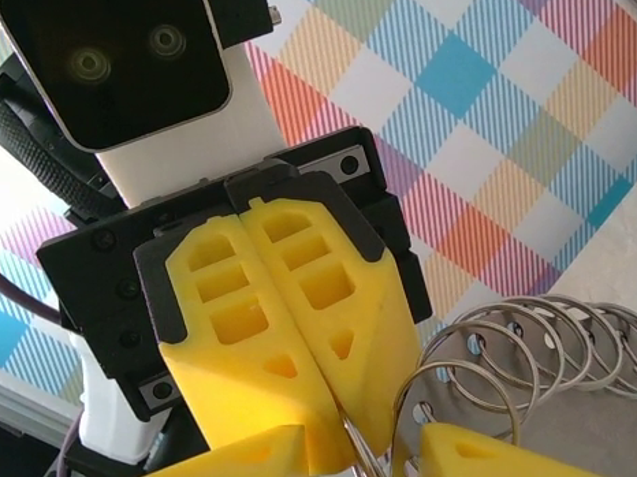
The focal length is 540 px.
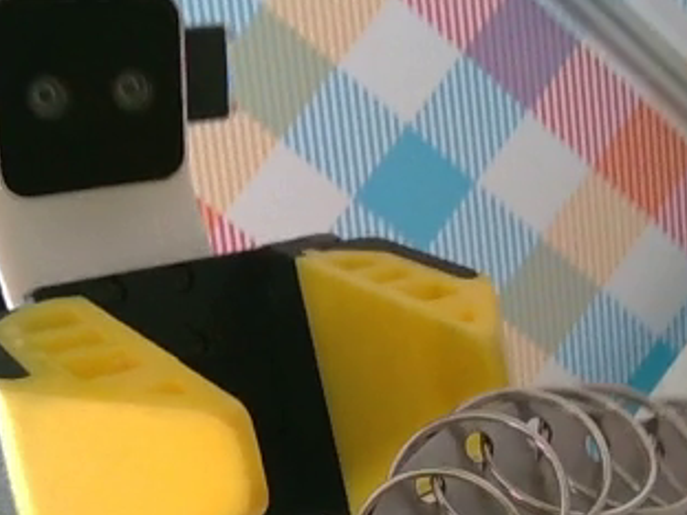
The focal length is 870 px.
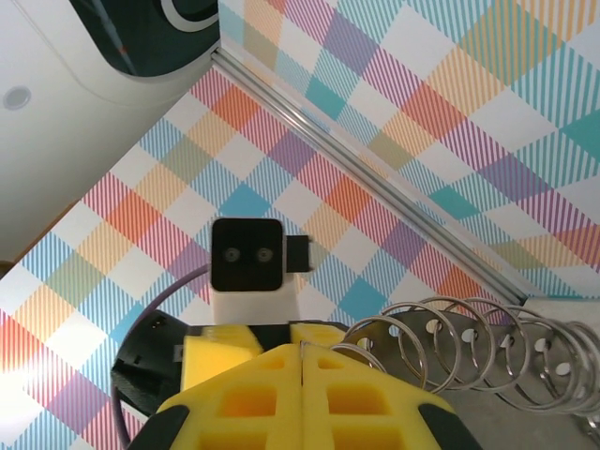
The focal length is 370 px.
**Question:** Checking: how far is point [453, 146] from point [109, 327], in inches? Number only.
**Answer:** 29.9

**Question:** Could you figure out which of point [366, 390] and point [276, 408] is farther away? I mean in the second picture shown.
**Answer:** point [276, 408]

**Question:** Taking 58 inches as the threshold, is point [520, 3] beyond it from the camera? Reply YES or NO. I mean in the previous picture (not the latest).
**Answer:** NO

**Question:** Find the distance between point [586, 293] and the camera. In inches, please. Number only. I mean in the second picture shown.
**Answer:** 34.7

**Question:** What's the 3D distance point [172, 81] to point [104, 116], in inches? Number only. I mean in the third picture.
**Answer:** 25.3

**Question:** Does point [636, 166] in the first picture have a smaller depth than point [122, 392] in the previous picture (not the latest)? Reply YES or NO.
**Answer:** NO

